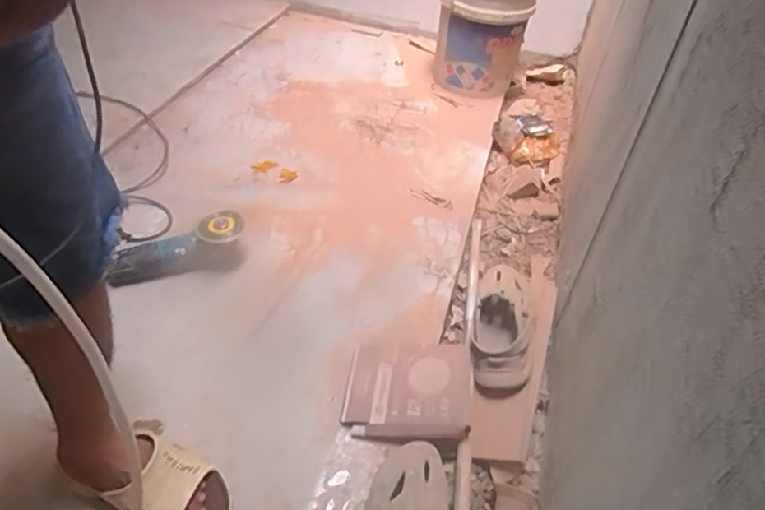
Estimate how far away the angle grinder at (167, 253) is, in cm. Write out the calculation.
Edges: (109, 267), (240, 246)
Actual size ≈ 25.5 cm
Size in pixels = √((240 - 109)² + (267 - 246)²) = 133 px
Focal length ≈ 560 px
Distance from the camera = focal length × actual size / size in pixels = 560 × 25.5 / 133 = 107.4 cm
